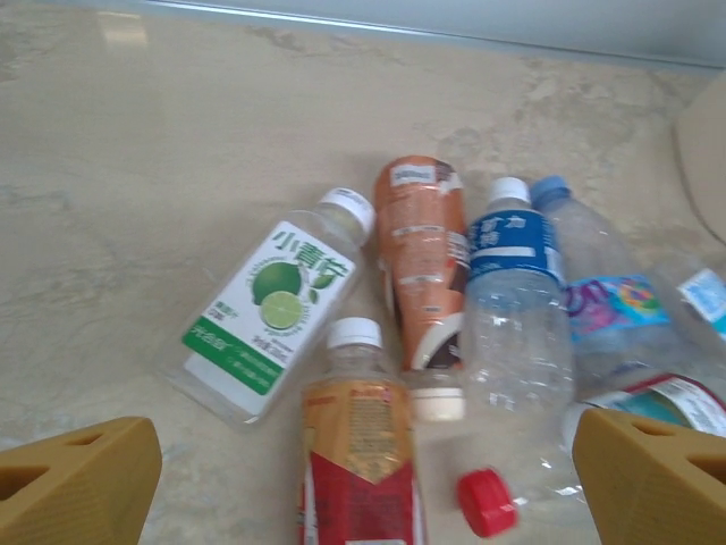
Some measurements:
### Turned upside down, would this picture show the lime-labelled bottle at [253, 332] on the gripper's left?
No

### Which way does the red cap at [484, 499] slide in the picture if it's pulled away from the lime-labelled bottle at [253, 332], left or right?
Right

### Compared with panning left, does panning the camera right carry less or more chance of the red cap at [484, 499] blocking the middle of the view?
More

